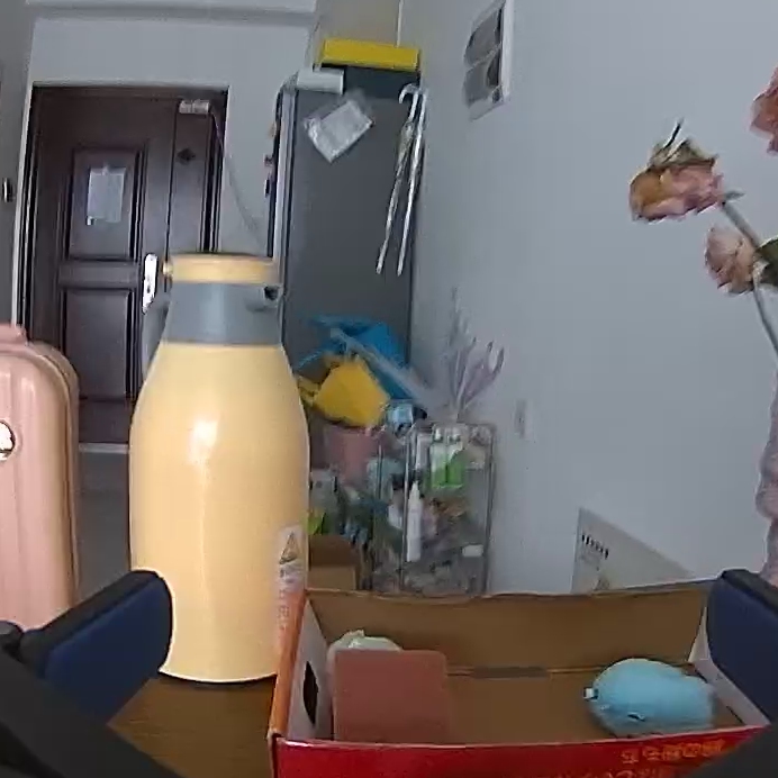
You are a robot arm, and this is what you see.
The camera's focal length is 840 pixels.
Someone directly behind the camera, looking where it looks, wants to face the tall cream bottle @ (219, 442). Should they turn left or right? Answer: Left
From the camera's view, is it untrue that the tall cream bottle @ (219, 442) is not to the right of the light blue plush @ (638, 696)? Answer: No
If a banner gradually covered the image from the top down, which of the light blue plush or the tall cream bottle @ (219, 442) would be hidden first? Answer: The tall cream bottle
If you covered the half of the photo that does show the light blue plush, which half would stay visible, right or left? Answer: Left
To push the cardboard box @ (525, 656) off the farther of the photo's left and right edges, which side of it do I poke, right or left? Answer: Right
